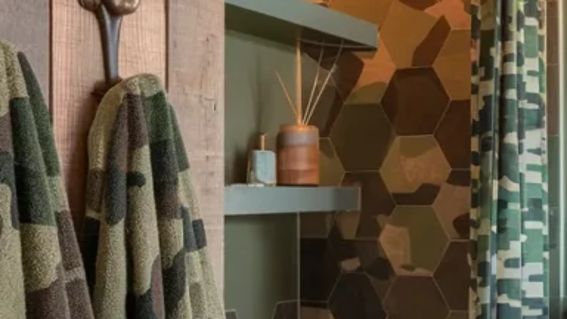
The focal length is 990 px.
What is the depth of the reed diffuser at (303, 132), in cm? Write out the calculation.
Edges: (316, 69), (314, 186)
True size: about 35.3 cm
Apparent size = sqrt((316 - 314)^2 + (186 - 69)^2) = 117 px
Distance = focal length * true size / apparent size = 990 * 35.3 / 117 = 298.7 cm
